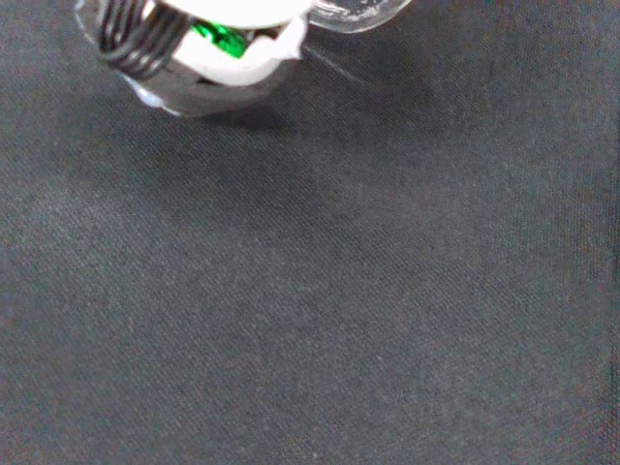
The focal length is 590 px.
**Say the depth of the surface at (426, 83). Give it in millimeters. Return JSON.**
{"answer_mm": 139}

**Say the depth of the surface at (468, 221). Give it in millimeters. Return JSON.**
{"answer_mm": 127}

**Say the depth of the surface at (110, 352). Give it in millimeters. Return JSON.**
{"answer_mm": 109}

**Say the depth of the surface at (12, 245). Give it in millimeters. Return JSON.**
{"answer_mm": 114}

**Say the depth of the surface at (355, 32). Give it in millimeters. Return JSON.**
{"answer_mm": 141}

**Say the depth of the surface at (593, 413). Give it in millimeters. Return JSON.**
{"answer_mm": 115}

